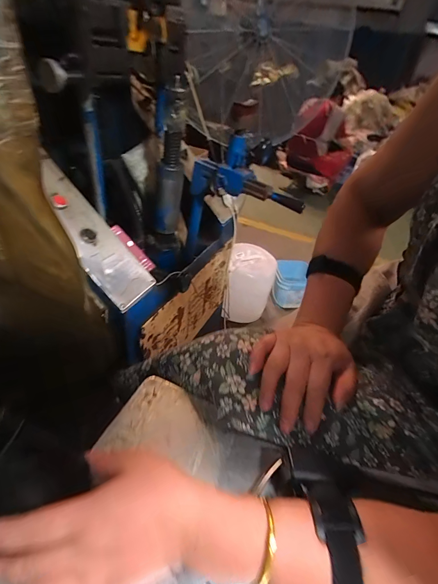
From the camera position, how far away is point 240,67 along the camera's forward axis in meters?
1.194

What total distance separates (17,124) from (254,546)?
37.9 centimetres

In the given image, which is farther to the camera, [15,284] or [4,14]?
[15,284]

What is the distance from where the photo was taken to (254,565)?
8.31 inches

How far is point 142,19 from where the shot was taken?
64.8 centimetres

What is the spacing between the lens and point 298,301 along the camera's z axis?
5.588ft

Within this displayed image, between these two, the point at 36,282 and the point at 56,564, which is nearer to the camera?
the point at 56,564

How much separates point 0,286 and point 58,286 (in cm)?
12.7

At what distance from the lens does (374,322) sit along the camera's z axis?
0.435 m

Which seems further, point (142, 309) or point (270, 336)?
point (142, 309)

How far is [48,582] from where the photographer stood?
0.687ft

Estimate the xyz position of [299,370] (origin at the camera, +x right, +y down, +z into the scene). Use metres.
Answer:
(0.088, 0.085, 0.327)

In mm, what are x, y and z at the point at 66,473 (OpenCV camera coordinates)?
(-170, 203, 334)

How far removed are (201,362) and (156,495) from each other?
0.149m

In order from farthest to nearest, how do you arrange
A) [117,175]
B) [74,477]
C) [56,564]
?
[117,175] > [74,477] > [56,564]

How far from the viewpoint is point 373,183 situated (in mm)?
385

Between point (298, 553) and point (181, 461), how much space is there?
0.441 feet

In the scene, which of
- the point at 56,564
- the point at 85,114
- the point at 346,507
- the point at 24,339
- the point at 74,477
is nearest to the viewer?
the point at 56,564

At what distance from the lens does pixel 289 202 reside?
697 millimetres

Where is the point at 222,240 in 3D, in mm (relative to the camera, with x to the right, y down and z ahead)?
(11, -184, 1078)

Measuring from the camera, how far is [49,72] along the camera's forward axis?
523mm

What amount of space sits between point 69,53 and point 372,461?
2.515ft

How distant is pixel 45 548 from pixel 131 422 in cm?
13.2
